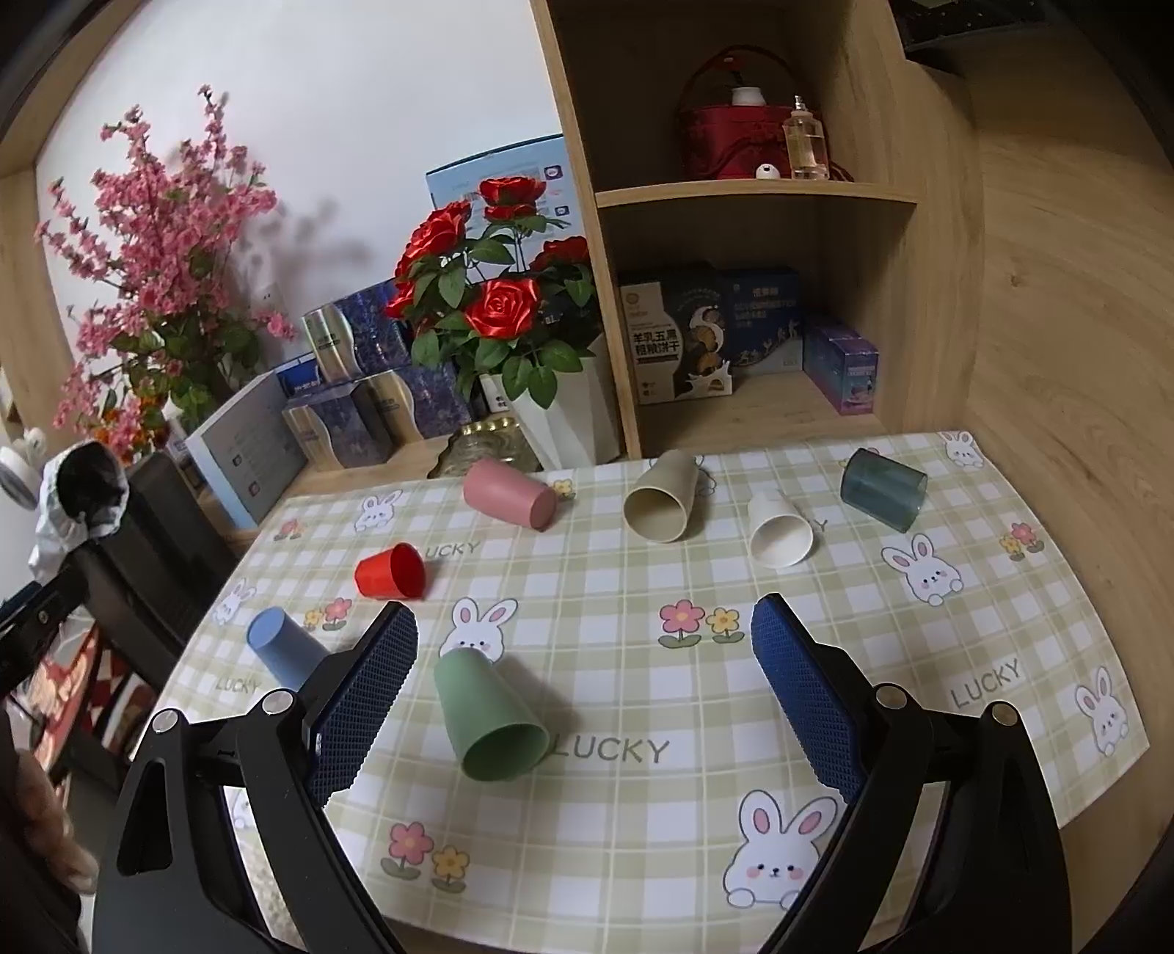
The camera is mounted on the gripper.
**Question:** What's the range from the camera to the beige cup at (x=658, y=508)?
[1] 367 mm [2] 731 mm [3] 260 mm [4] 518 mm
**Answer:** 4

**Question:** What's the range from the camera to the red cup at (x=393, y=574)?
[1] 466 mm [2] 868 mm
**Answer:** 1

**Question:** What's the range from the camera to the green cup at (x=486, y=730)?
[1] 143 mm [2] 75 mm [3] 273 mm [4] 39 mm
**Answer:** 3

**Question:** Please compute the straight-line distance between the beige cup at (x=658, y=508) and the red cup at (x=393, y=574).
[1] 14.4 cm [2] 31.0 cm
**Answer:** 2

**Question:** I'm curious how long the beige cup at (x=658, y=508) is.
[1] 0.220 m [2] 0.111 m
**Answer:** 2

